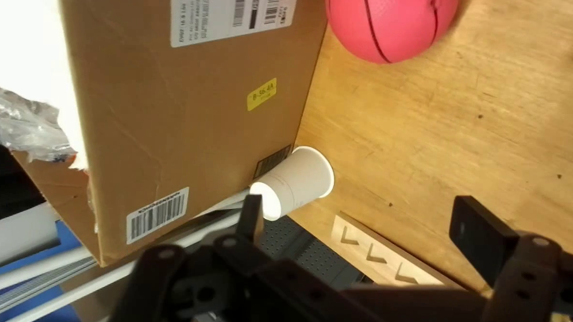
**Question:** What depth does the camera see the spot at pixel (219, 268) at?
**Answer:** 10.9 cm.

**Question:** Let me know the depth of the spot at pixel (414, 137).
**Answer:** 43.2 cm.

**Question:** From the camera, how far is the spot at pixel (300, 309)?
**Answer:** 8.0 cm.

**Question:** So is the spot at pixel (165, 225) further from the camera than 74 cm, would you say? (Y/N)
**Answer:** N.

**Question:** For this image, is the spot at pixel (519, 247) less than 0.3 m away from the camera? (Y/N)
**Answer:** Y.

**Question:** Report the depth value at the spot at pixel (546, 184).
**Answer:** 35.4 cm.

